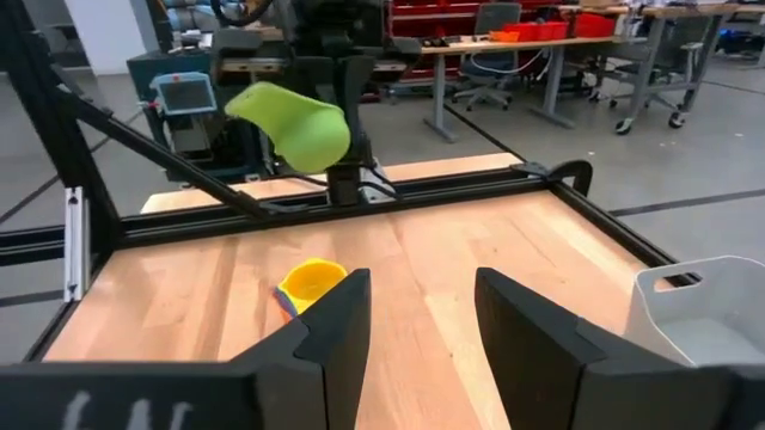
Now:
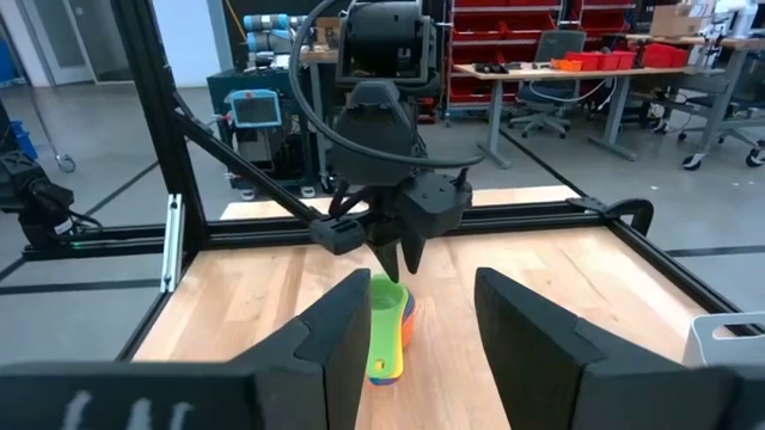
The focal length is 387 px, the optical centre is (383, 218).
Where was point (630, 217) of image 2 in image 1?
[571, 179]
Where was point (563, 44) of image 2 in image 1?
[500, 17]
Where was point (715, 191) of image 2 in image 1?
[644, 153]
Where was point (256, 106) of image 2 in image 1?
[186, 91]
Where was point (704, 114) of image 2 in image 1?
[631, 81]
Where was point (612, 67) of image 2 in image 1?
[547, 37]
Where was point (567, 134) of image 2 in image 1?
[509, 106]
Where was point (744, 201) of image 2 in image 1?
[668, 160]
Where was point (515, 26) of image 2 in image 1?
[453, 1]
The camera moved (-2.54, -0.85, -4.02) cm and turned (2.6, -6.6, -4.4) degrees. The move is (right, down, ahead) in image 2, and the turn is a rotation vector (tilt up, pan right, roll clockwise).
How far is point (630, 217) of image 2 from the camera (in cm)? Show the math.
In image 1: (571, 179)
Lens distortion: small
With the camera's turn undone = (571, 179) rotated by (-2.6, 6.6, 4.4) degrees = (631, 212)
Parallax in y = 212 − 217 = -5 px, too small to triangulate
Estimated depth ≈ 69.2 cm
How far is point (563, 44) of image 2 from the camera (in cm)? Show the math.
In image 1: (500, 17)
Lens distortion: small
With the camera's turn undone = (500, 17) rotated by (-2.6, 6.6, 4.4) degrees = (562, 42)
Parallax in y = 42 − 44 = -2 px, too small to triangulate
Estimated depth ≈ 343.2 cm
